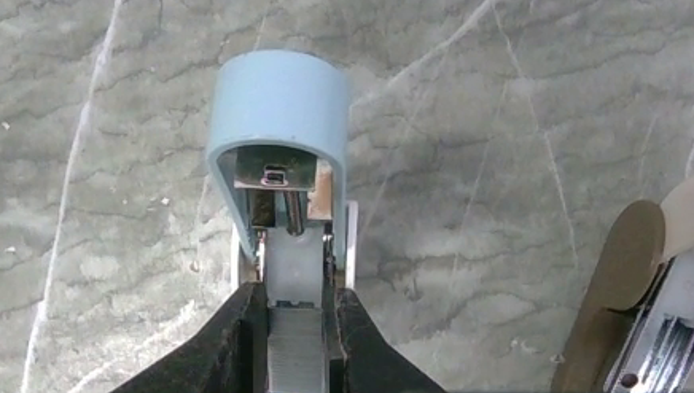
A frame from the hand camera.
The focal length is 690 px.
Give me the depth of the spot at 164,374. Maybe 9.8 centimeters.
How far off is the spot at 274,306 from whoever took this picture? I'd estimate 15.0 centimeters.
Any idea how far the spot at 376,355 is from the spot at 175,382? About 3.1 centimeters, straight-line.
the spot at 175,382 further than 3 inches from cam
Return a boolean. True
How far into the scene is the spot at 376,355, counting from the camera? Somewhere near 10.6 centimeters.
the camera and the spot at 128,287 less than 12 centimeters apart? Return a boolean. False
